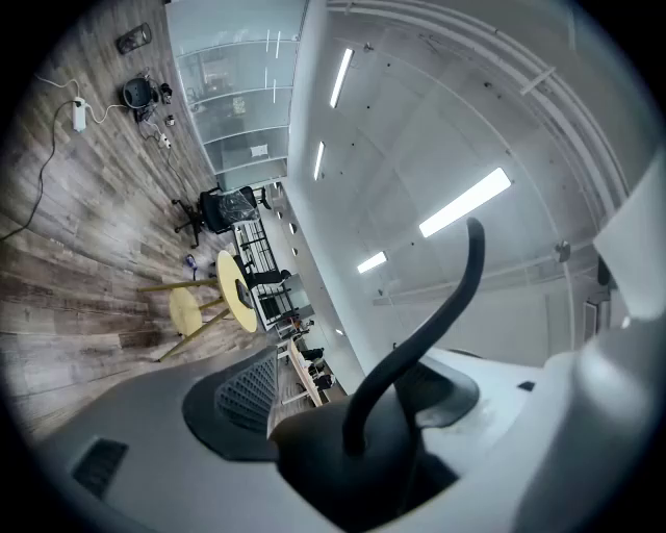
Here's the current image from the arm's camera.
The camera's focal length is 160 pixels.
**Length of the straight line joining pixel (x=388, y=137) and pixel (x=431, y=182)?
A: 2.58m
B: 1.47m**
B

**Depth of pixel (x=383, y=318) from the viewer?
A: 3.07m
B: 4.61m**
B

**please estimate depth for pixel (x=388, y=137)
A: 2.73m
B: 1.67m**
A

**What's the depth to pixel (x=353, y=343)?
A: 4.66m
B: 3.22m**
A

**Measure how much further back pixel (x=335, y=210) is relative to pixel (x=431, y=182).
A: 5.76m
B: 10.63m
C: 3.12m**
C

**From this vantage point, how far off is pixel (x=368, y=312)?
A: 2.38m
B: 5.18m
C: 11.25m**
B

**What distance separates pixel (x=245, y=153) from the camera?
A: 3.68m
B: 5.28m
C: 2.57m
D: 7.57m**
A

